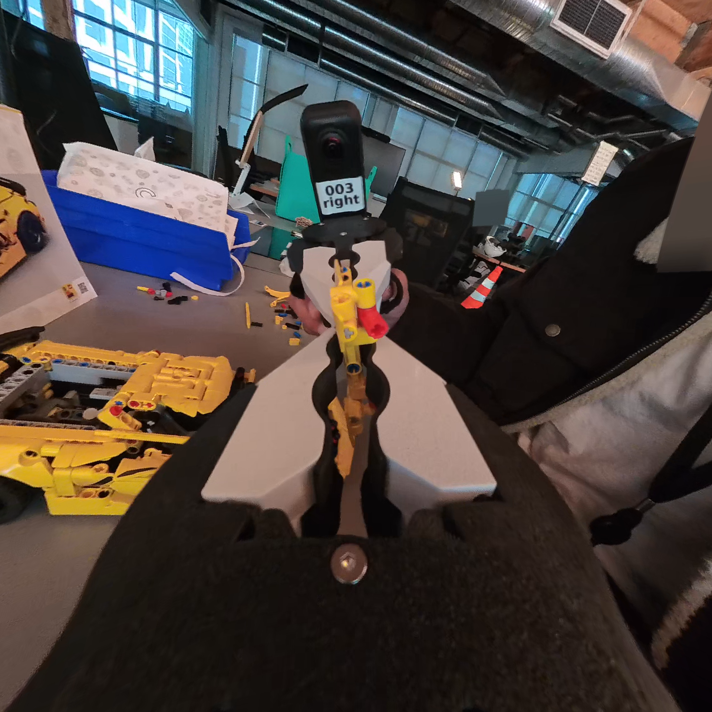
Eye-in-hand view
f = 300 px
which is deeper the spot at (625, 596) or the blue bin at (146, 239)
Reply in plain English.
Comparing the spot at (625, 596) with the blue bin at (146, 239), the object at greater depth is the blue bin at (146, 239).

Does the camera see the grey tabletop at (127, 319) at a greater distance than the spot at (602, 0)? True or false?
false

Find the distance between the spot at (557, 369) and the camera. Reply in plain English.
The depth of the spot at (557, 369) is 0.363 m.

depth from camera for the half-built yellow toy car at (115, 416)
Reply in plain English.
The depth at the half-built yellow toy car at (115, 416) is 0.178 m.

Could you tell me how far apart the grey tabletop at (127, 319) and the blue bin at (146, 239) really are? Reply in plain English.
The straight-line distance between the grey tabletop at (127, 319) and the blue bin at (146, 239) is 0.157 m.

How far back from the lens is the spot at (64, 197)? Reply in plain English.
Measured from the camera, the spot at (64, 197) is 0.407 m away.

